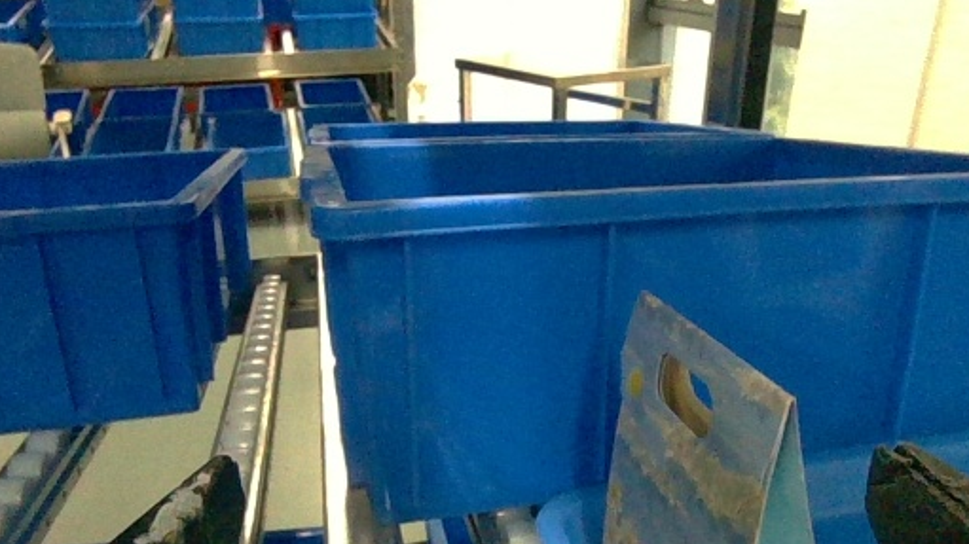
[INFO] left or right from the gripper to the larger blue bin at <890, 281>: right
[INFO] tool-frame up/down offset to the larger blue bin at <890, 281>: 0.133 metres down
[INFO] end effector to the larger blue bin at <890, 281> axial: 0.296 metres
